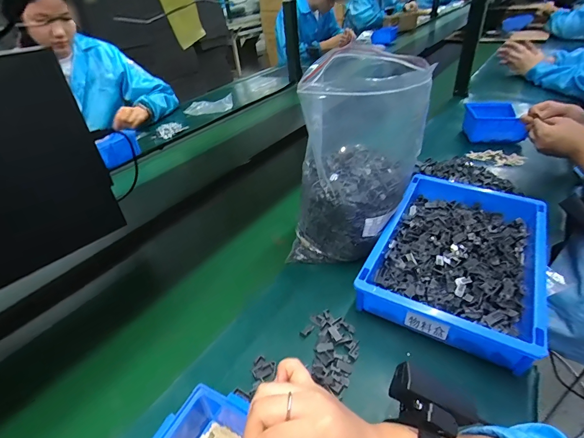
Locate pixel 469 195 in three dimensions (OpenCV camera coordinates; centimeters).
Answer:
(31.2, -4.1, 58.4)

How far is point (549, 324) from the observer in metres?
0.676

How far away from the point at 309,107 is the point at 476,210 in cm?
36.1

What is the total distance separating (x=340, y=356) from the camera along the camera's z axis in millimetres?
412

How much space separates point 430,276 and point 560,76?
0.950 metres

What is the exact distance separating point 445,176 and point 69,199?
0.734 m

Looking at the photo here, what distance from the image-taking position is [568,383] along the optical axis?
1.064 m

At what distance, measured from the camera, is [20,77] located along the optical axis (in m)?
0.563

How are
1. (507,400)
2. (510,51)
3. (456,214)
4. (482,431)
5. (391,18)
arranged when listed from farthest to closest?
(391,18) → (510,51) → (456,214) → (507,400) → (482,431)

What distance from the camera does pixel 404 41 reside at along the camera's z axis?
8.284 feet

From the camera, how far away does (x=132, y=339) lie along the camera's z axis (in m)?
0.597

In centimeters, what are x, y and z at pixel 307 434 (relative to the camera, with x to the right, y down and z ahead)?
(1.1, 14.8, 22.8)

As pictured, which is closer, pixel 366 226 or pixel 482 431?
pixel 482 431

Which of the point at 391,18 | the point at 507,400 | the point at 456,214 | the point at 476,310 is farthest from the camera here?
the point at 391,18

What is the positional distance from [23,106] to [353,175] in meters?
0.572

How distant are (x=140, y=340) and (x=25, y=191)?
1.068ft

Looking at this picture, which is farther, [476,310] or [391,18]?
[391,18]

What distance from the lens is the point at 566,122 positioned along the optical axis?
0.595 meters

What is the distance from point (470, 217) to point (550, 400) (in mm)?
886

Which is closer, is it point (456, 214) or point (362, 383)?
point (362, 383)

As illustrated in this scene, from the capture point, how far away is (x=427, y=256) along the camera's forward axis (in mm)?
497

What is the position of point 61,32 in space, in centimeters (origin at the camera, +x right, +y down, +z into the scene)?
(-78.0, -63.4, 112.6)

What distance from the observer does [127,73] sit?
131.8cm
